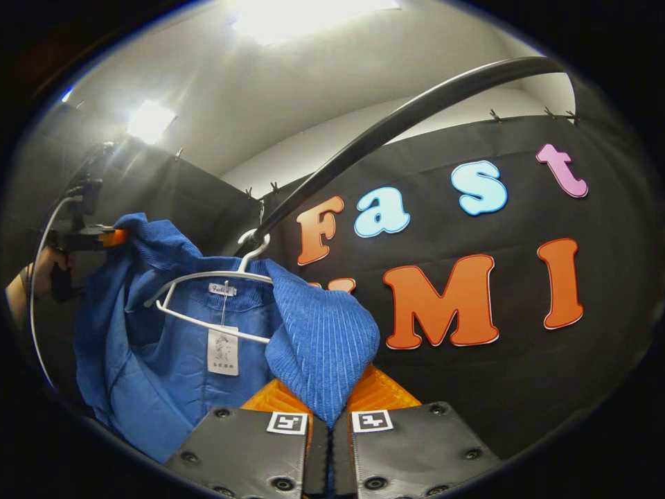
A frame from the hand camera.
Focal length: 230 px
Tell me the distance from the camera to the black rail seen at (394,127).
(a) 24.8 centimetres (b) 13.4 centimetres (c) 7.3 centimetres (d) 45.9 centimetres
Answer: b
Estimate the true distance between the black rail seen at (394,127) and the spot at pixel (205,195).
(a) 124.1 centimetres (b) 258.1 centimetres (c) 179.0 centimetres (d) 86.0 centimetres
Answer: a
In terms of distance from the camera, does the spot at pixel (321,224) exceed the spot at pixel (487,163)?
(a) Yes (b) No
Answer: a
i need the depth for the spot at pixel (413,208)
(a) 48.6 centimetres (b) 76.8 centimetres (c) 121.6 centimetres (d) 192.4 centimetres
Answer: b
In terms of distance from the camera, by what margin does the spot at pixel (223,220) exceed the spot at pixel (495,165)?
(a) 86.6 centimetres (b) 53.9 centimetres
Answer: b
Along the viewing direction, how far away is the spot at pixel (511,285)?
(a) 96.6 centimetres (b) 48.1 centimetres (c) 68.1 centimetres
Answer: b
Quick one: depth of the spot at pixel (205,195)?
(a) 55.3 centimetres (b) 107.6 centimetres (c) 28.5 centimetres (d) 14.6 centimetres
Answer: b
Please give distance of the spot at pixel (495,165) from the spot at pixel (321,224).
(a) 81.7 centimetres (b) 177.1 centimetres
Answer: a
